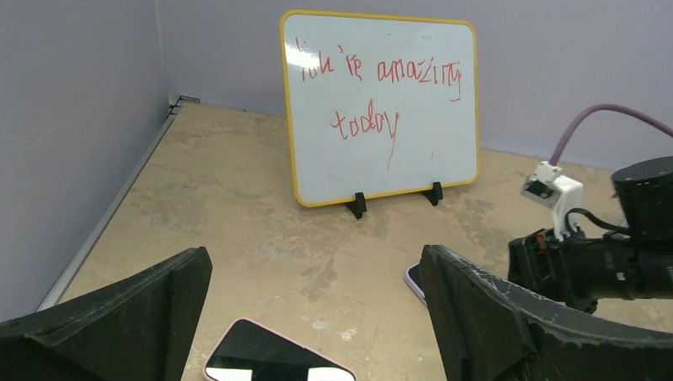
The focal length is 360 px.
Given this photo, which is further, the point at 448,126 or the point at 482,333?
the point at 448,126

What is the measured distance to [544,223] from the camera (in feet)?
2.12

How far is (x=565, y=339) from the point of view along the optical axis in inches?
2.36

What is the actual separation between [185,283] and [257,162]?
0.51 metres

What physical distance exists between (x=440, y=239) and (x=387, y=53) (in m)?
0.30

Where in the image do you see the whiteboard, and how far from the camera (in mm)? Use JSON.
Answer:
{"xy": [380, 111], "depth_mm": 568}

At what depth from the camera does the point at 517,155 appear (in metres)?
0.81

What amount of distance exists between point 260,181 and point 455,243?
32.5cm

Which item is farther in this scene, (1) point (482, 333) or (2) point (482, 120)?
(2) point (482, 120)

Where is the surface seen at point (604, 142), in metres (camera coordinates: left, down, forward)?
(-0.610, -0.109, 0.819)

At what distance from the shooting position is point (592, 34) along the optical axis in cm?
66.9

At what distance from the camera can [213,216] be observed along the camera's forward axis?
0.52 meters

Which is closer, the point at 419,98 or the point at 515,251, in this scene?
the point at 515,251

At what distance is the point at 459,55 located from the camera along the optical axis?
24.13 inches

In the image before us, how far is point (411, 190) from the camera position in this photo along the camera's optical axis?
0.61m

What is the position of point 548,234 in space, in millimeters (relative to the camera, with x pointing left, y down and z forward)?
(-217, 45, 370)

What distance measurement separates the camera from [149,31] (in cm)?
61.5

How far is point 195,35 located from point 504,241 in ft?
2.15
